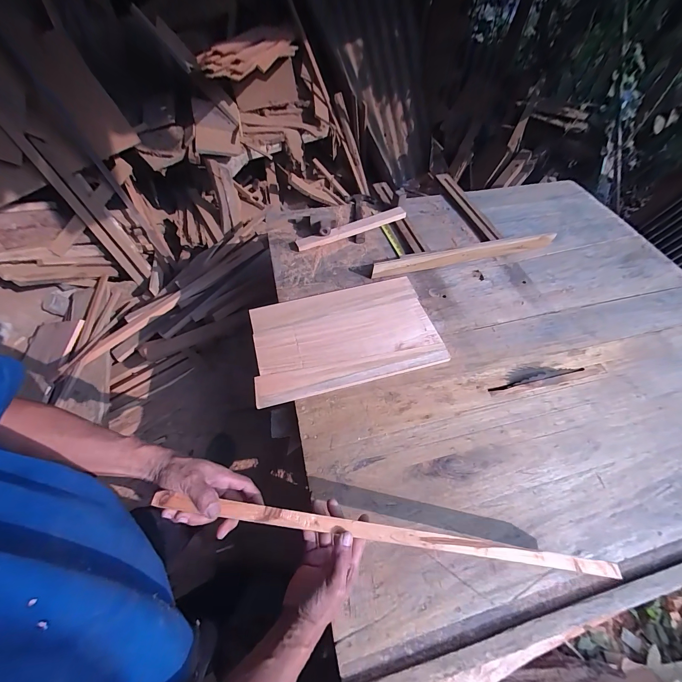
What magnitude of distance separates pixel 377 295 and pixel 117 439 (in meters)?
0.665

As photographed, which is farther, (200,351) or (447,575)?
(200,351)

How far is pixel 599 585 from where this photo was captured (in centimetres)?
54.1

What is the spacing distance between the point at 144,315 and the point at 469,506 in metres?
1.591

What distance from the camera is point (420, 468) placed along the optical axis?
0.626 meters

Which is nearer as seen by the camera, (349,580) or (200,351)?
(349,580)

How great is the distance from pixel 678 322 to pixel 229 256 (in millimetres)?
1895

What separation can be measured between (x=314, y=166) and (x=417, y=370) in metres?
2.243

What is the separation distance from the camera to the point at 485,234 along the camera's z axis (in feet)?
3.540

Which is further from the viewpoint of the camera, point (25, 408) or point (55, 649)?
point (25, 408)

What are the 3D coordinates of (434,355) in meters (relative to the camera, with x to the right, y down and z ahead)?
(0.234, 0.037, 0.758)

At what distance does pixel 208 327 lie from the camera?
4.731 ft

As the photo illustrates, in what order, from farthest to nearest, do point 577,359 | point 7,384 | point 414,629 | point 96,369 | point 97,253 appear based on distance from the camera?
1. point 97,253
2. point 96,369
3. point 577,359
4. point 414,629
5. point 7,384

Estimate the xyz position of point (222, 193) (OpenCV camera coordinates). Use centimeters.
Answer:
(-73.9, -92.0, 188.3)

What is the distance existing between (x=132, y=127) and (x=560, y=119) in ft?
8.526

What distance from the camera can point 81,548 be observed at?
0.299 meters

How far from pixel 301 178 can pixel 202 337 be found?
5.003 feet

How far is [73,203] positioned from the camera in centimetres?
162.6

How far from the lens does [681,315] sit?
90.3 cm

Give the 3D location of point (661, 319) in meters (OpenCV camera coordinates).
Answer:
(0.945, -0.064, 0.892)

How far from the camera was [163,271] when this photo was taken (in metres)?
2.148

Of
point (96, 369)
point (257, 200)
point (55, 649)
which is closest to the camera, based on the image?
point (55, 649)

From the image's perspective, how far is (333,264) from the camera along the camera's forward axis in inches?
38.12
